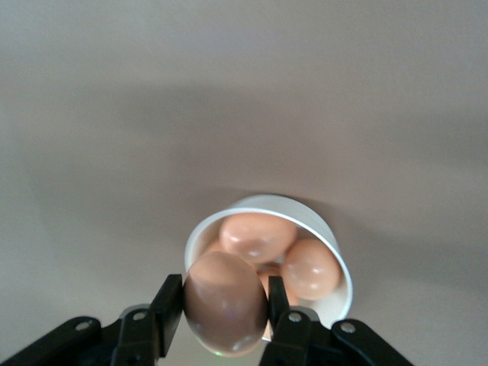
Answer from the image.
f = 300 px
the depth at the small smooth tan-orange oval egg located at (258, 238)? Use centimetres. 19.6 cm
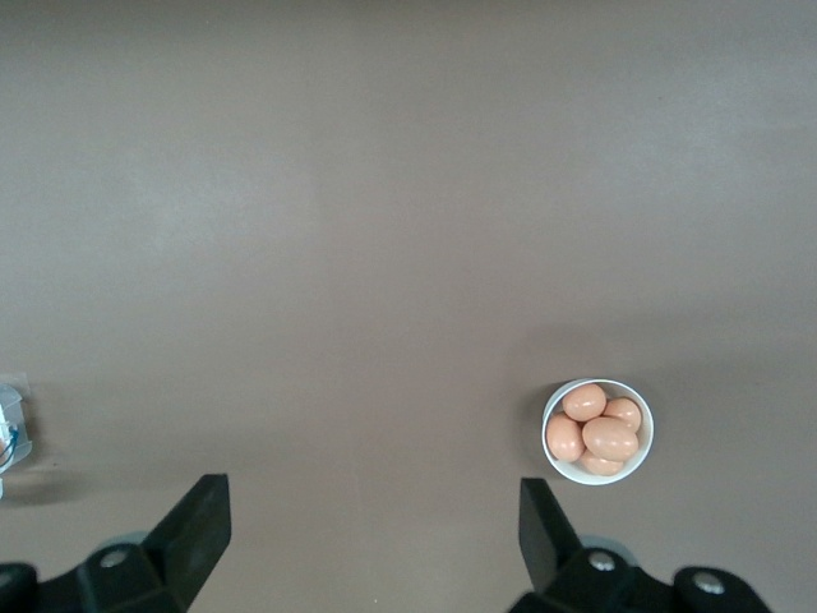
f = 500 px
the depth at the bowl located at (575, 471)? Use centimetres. 53.8 cm
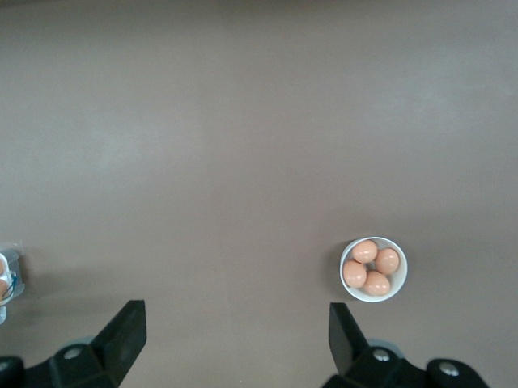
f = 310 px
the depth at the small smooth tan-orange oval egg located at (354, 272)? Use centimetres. 54.6 cm
